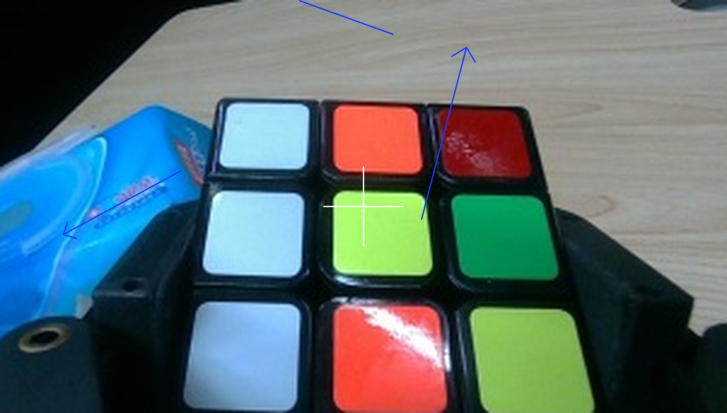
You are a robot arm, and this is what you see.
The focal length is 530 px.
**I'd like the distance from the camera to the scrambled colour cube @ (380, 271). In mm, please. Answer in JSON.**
{"answer_mm": 81}

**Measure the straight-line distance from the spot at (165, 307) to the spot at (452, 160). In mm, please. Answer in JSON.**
{"answer_mm": 54}

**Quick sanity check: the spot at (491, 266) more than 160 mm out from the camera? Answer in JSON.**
{"answer": false}

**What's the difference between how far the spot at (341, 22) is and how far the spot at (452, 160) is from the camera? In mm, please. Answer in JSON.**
{"answer_mm": 356}

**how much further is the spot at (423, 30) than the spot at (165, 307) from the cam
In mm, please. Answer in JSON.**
{"answer_mm": 323}

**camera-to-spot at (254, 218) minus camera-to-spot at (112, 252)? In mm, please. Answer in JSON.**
{"answer_mm": -149}

